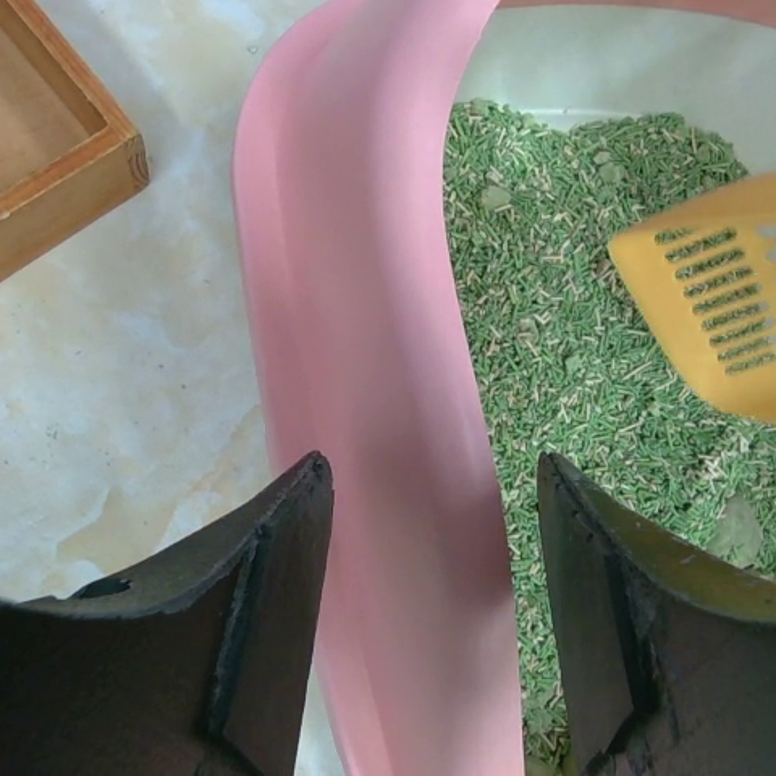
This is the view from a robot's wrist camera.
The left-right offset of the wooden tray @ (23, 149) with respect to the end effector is 5.9 in to the left.
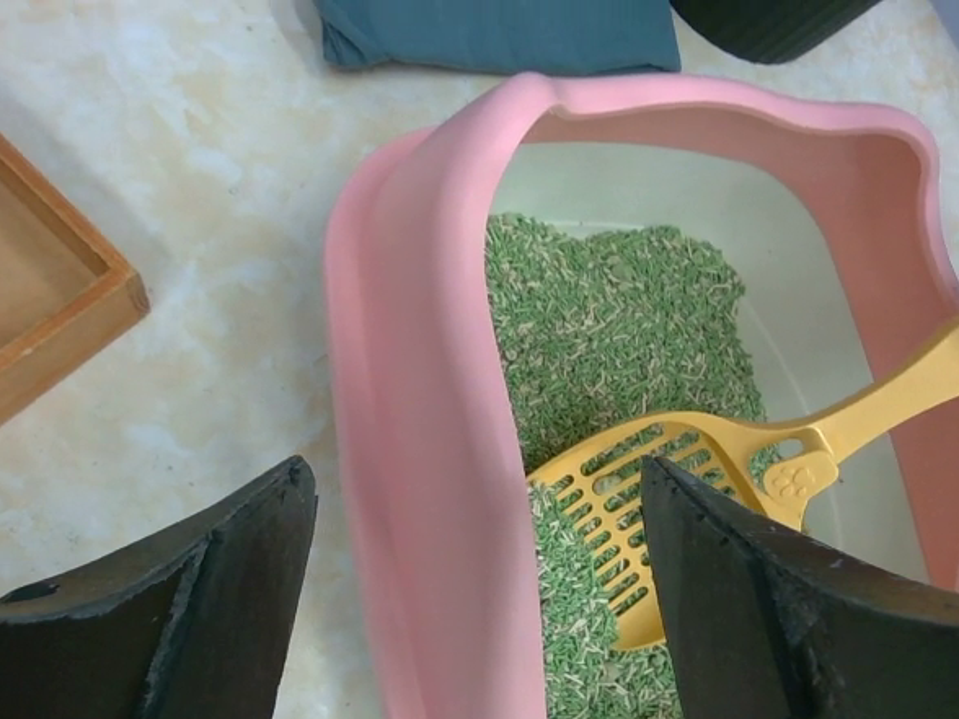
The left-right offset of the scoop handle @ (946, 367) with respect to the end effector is 7.3 in to the right.
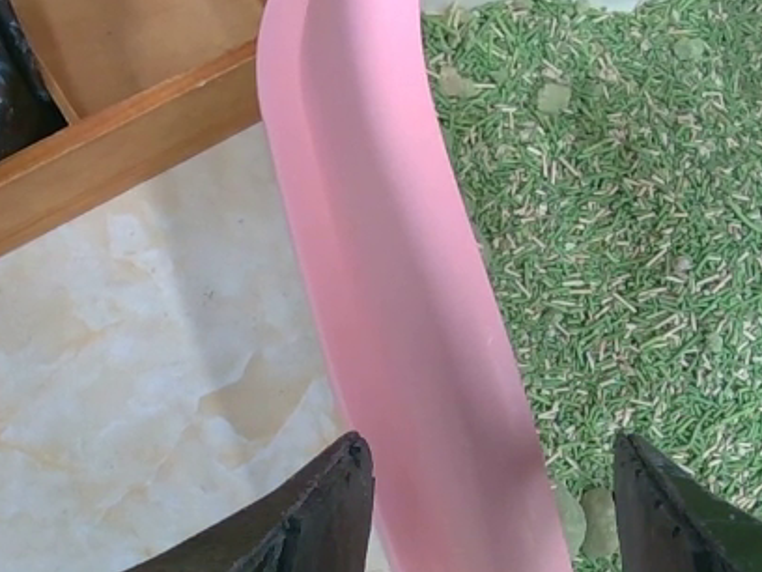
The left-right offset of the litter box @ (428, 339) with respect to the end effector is 0.6 in to the left.
